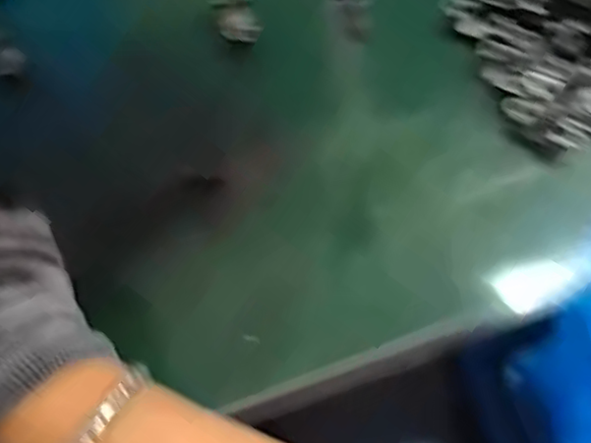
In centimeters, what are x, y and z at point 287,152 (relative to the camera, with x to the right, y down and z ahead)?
(-0.8, -9.5, 89.4)

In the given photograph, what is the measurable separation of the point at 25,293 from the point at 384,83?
2.261ft

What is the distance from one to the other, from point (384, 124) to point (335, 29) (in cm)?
16.8

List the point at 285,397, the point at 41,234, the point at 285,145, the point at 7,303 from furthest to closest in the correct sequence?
1. the point at 285,145
2. the point at 285,397
3. the point at 41,234
4. the point at 7,303

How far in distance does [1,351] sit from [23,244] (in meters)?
0.054

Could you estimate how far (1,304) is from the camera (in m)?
0.259

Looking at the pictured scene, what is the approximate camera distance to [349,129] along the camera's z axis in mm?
905

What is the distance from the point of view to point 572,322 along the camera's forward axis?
29.9 cm

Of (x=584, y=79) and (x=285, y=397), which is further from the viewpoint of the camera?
(x=584, y=79)

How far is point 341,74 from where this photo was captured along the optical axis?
2.803ft

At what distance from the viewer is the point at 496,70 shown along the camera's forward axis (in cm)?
40.3

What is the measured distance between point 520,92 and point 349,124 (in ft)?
1.697

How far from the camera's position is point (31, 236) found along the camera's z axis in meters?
0.293

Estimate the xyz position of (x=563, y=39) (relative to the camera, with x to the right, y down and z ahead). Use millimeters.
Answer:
(172, -116, 397)

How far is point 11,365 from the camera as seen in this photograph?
0.243 meters

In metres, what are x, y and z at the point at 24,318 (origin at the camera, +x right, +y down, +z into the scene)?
(-0.107, 0.039, 0.261)

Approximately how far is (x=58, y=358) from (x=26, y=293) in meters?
0.035

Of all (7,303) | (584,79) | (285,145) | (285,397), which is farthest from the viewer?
(285,145)

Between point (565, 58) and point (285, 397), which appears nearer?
point (285, 397)

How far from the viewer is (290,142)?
889 mm

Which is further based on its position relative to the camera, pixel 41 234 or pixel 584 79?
pixel 584 79

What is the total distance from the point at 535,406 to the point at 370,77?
0.557m

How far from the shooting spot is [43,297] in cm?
27.5
